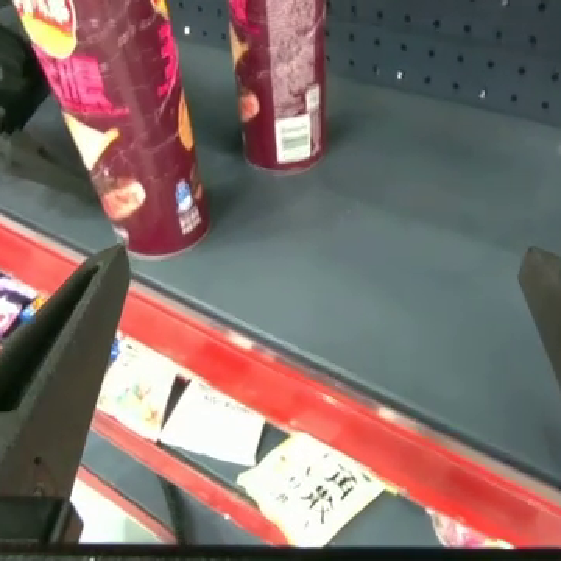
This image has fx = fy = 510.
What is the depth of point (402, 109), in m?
0.425
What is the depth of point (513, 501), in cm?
22.5
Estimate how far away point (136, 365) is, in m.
0.737
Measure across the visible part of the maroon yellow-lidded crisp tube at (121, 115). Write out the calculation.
True size ≈ 6.2 cm
Endpoints: (73, 136), (182, 89)
Apparent size = √((182 - 73)² + (136 - 89)²) = 119 px
